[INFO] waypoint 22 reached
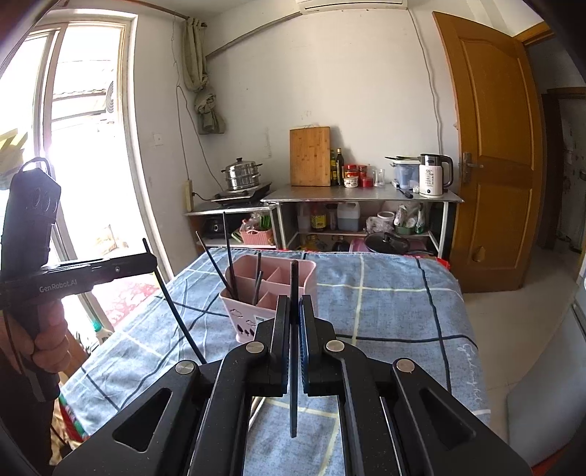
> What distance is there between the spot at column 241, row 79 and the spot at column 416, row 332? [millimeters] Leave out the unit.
1971
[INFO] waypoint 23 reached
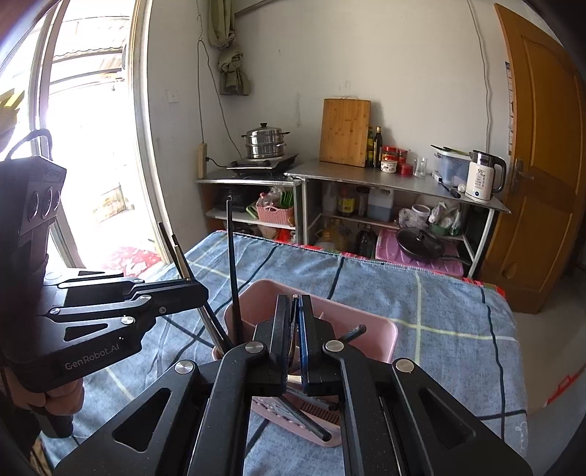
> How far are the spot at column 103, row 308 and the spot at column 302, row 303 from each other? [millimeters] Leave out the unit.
111
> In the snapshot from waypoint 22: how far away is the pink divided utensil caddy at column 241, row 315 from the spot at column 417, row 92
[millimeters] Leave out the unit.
1717
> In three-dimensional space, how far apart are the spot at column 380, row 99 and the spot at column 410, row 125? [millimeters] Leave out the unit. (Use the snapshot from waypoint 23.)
250
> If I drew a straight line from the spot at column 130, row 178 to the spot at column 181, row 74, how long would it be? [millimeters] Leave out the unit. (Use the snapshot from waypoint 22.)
906
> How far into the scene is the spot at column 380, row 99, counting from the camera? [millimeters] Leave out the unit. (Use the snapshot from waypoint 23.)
1107
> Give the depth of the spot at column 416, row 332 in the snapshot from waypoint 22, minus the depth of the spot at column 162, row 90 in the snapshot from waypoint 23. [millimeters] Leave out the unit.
-564
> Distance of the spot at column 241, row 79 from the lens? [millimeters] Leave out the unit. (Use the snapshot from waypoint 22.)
1435
